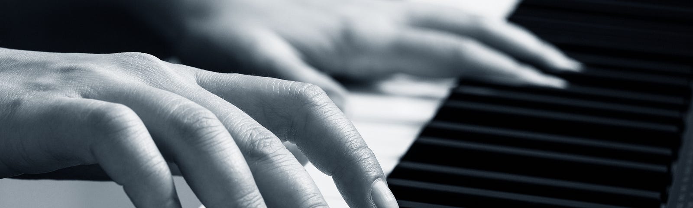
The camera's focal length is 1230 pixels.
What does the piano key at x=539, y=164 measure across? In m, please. About 0.009 m.
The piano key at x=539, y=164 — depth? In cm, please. About 42.3 cm.
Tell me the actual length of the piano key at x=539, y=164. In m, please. About 0.090 m.
